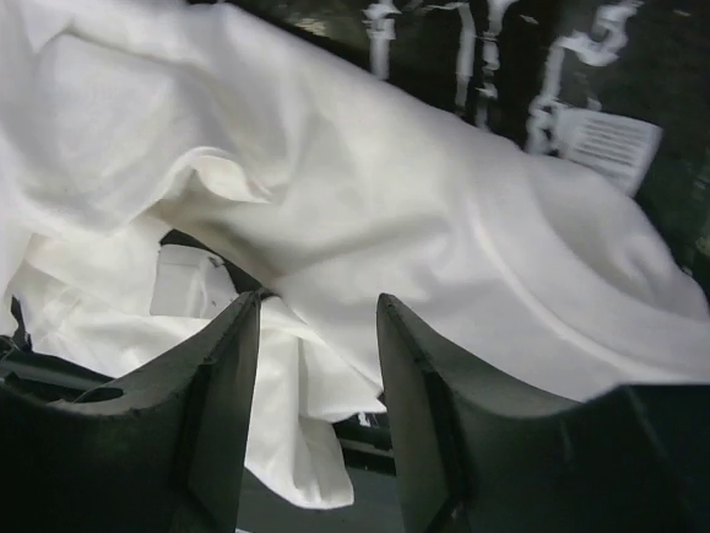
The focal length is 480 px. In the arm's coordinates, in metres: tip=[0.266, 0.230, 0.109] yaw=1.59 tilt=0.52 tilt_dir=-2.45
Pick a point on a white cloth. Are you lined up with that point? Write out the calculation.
White cloth: at (348, 192)
Going straight down, the gripper lands at: (376, 213)
Error right in the image ≈ -0.014 m
Error up in the image ≈ 0.007 m
Image right, in the arm's axes = (cos(yaw), sin(yaw)) = (cos(1.59), sin(1.59)) = (-0.019, 1.000)
Image up, in the arm's axes = (-sin(yaw), cos(yaw)) = (-1.000, -0.019)
Move = error right * image right + error up * image up = -0.014 * (-0.019, 1.000) + 0.007 * (-1.000, -0.019) = (-0.007, -0.014) m
New position = tip + move = (0.266, 0.230) + (-0.007, -0.014) = (0.259, 0.216) m
Distance to move = sqrt((-0.007)^2 + (-0.014)^2) = 0.016 m
Lined up (within 0.02 m)? 0.016 < 0.02, so yes
